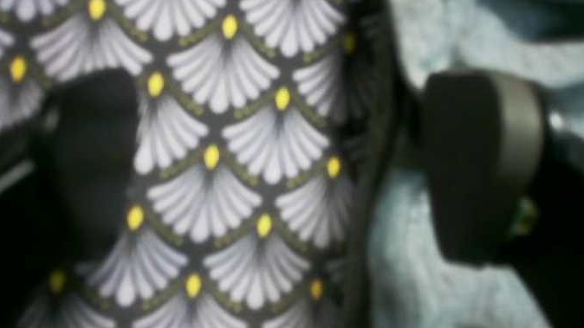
From the viewpoint of this photo, the spot at <388, 190> is 14.5 cm away.
The spot at <54, 214> is at a depth of 7.5 cm.
Relative to the camera, the spot at <27, 12> sits at a depth of 12.6 cm.
The estimated distance from the spot at <27, 12> to the spot at <353, 222> is 11.3 cm.
